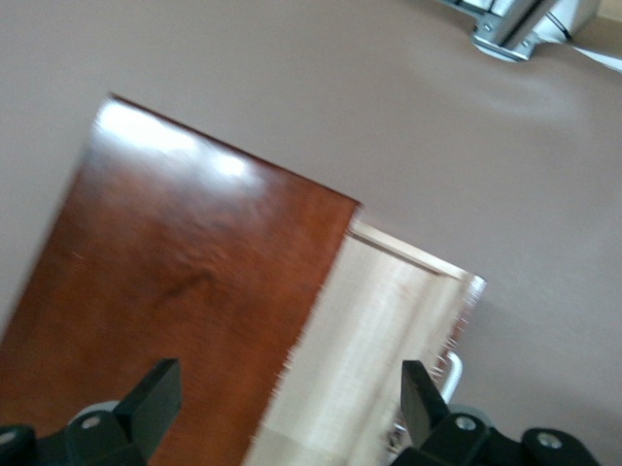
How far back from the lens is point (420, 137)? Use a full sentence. Point (420, 137) appears at a camera distance of 538 mm.
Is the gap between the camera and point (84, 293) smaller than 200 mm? no
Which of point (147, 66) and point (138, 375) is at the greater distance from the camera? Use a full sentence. In this photo, of point (147, 66) and point (138, 375), the more distant one is point (147, 66).
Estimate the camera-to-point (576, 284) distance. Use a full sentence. The estimated depth of point (576, 284) from the camera is 521 mm.
